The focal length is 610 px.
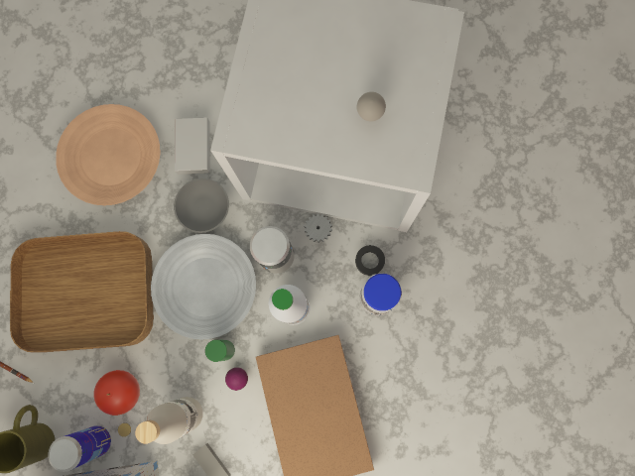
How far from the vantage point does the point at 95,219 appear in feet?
3.78

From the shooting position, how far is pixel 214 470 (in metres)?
1.05

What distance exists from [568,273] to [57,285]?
933 mm

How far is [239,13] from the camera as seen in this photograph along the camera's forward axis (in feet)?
3.98

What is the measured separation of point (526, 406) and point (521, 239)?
0.968 ft

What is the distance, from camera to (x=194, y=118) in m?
1.15

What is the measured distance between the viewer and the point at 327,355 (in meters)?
1.06

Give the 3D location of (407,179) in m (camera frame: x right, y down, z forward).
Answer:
(0.123, -0.080, 0.842)

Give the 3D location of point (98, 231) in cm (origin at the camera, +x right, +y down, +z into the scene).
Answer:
(-41.0, -1.2, 114.8)

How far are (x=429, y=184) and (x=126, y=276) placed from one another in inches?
23.58

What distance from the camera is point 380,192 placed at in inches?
44.29

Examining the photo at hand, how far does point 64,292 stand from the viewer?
112.7 cm

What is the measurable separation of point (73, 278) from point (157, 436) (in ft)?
1.32

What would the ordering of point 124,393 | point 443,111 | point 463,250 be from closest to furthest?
point 443,111
point 124,393
point 463,250

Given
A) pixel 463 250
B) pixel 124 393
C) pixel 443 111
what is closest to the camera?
pixel 443 111

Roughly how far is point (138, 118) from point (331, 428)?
67.3 cm

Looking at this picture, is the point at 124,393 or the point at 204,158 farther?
the point at 204,158

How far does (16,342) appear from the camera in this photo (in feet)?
3.55

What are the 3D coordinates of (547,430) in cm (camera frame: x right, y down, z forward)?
(39.8, 33.4, 106.1)

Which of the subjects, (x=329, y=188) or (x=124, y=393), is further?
(x=329, y=188)

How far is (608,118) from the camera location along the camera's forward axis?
115.3 centimetres

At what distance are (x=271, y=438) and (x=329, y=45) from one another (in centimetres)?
66.5
